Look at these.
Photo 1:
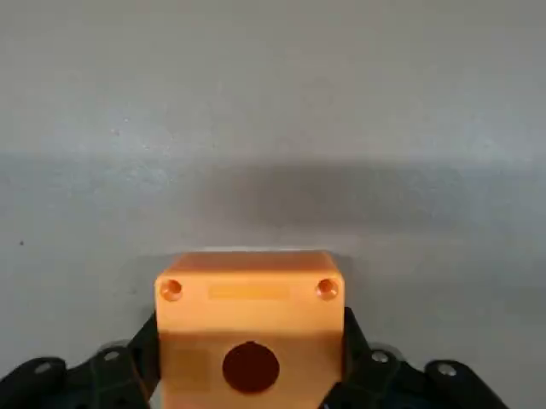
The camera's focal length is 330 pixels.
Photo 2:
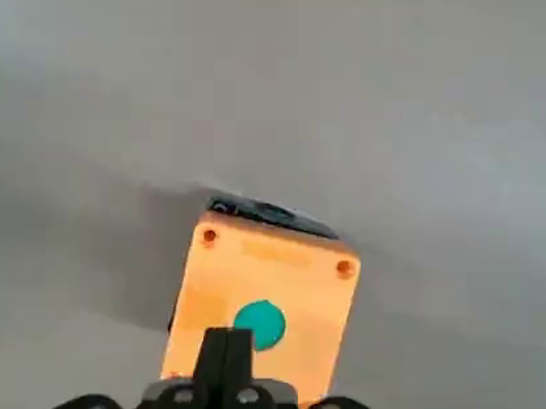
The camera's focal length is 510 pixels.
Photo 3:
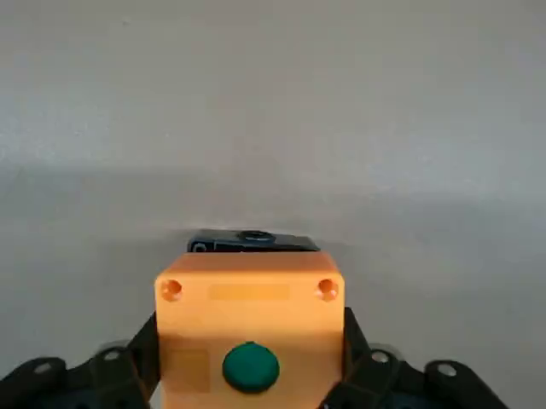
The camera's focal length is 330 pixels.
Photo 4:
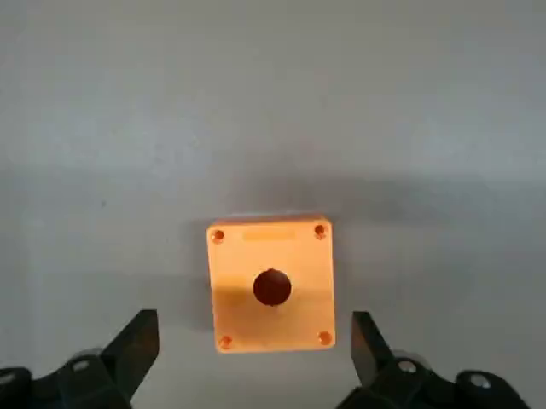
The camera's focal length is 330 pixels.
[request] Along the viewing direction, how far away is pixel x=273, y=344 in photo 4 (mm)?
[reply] Around 195 millimeters.
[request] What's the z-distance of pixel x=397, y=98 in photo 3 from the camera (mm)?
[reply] Around 197 millimeters.
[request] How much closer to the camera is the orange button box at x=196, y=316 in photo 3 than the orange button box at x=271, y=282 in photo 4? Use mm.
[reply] 79 millimeters.
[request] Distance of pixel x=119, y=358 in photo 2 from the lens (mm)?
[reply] Around 288 millimeters.
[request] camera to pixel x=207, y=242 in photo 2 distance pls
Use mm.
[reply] Around 209 millimeters.
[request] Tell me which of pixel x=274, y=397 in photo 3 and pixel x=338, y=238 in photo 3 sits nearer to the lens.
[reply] Pixel x=274, y=397 in photo 3.
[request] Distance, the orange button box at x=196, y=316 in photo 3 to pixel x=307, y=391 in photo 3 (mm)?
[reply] Around 52 millimeters.
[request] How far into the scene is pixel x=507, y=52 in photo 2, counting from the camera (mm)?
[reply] Around 281 millimeters.
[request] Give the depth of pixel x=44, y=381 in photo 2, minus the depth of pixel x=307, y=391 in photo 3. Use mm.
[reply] 160 millimeters.
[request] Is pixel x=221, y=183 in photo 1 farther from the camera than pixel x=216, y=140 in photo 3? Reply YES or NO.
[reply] NO.
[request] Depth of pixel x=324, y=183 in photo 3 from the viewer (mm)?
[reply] Around 198 millimeters.
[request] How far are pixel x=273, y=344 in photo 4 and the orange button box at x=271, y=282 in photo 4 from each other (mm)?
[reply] Around 36 millimeters.
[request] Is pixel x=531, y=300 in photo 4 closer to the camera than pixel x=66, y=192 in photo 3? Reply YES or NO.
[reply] NO.
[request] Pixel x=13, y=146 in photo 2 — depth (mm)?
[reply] Around 269 millimeters.
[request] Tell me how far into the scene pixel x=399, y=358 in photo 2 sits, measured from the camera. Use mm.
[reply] Around 300 millimeters.
